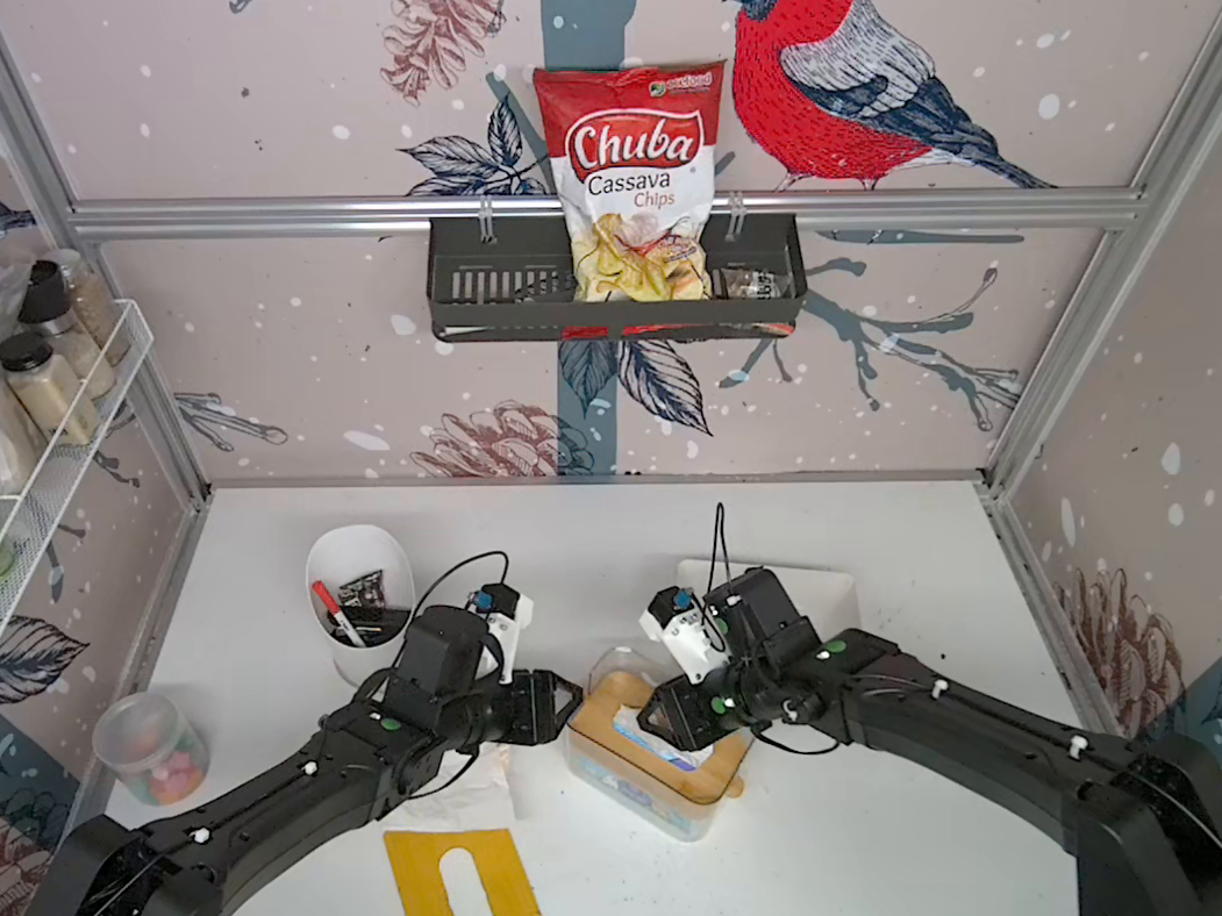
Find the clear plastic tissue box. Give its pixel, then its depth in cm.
(612, 781), 90.1 cm
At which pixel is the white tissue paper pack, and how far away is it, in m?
(476, 795), 0.854 m
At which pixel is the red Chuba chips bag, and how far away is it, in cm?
(630, 147), 81.3 cm
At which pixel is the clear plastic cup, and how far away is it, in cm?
(158, 751), 86.9 cm
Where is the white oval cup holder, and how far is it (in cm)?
(362, 582), 98.7 cm
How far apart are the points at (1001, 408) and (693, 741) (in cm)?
78.4
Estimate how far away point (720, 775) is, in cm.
87.5
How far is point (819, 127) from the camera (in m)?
0.918
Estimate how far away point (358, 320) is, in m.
1.091
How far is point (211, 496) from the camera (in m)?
1.253
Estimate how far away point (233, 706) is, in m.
1.002
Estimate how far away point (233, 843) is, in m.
0.488
